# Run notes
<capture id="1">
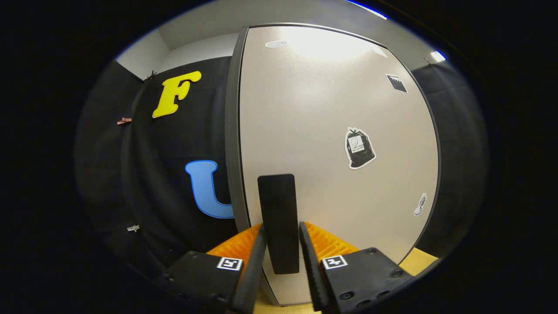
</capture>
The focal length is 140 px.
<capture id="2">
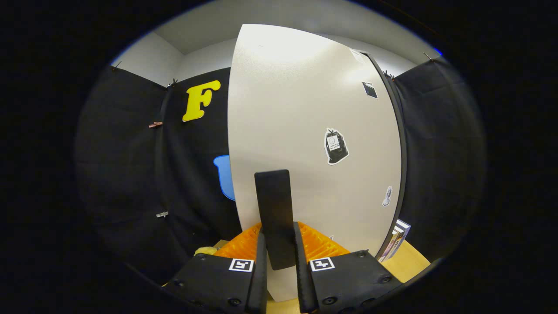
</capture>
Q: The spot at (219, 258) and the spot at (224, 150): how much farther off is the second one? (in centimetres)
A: Roughly 61 cm.
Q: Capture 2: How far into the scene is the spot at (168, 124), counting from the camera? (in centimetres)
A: Roughly 66 cm.
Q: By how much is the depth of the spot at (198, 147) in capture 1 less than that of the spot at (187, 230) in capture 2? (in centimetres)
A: 14 cm.
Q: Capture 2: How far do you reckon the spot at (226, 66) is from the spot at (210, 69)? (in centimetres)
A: Roughly 13 cm.
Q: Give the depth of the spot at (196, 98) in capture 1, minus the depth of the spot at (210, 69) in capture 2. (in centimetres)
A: -19 cm.
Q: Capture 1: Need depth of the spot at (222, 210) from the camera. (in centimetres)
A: Roughly 50 cm.
